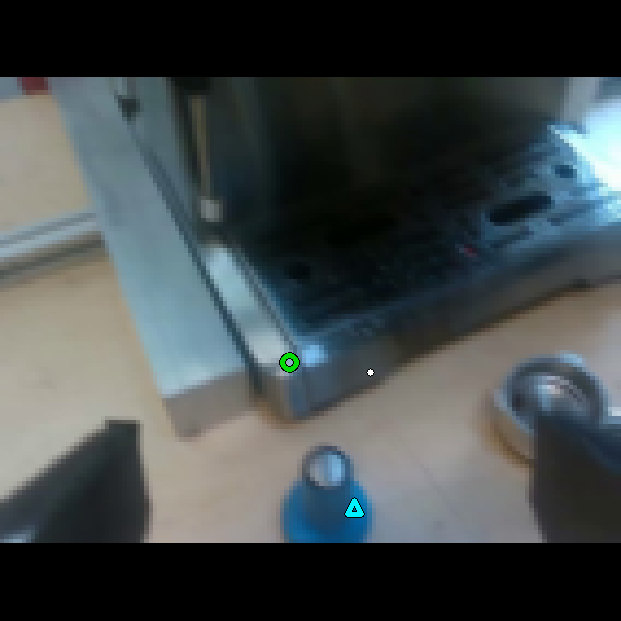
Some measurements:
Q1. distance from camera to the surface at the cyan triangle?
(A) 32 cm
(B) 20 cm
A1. A

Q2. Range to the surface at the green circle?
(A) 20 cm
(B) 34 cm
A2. B

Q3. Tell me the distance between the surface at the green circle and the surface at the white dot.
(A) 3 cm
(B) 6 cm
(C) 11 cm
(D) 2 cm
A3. B

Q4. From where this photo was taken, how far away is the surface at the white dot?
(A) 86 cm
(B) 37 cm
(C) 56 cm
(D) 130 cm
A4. B

